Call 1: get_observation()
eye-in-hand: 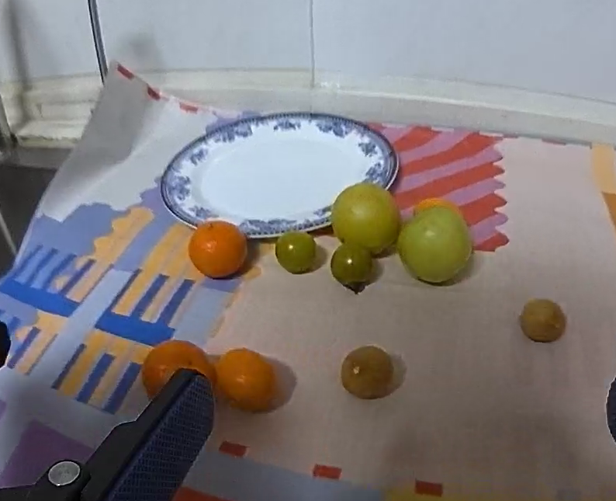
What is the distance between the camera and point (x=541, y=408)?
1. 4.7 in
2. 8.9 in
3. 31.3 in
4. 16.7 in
2
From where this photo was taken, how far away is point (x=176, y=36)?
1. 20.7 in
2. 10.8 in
1
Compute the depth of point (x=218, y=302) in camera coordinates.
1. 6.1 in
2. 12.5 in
2
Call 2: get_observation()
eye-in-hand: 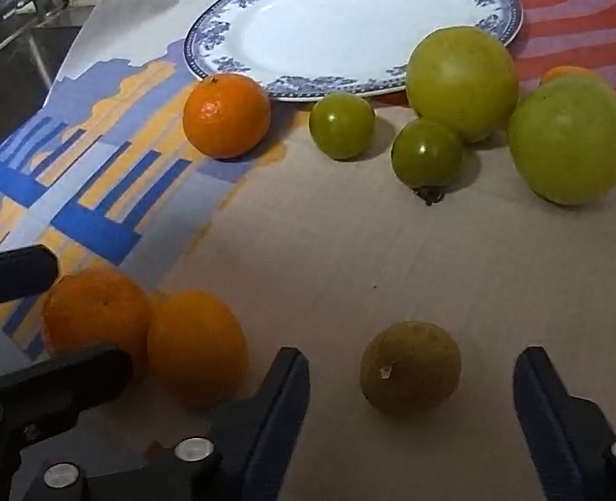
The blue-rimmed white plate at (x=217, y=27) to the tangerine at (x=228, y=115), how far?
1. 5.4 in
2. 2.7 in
1
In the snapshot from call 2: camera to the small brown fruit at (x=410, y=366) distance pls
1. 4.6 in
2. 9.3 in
1
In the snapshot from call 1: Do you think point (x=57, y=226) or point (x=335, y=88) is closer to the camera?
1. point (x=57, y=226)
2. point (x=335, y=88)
1
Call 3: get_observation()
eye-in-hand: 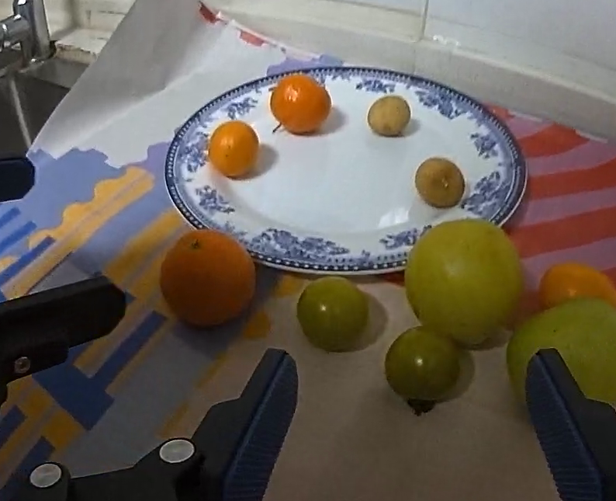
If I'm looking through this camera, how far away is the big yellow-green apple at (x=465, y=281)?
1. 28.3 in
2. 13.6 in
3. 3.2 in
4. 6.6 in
4
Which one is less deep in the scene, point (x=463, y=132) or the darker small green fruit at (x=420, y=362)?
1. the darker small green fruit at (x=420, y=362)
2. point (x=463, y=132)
1
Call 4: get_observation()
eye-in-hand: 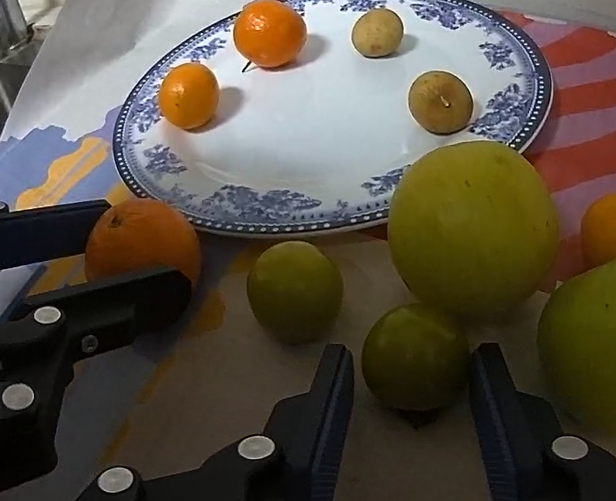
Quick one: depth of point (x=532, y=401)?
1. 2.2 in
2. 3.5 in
2
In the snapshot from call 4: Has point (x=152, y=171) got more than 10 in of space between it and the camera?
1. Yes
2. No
2
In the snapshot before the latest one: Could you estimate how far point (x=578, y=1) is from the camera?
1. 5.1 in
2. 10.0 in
2
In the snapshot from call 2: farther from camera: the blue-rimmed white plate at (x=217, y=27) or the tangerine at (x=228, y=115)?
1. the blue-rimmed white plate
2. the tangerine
1
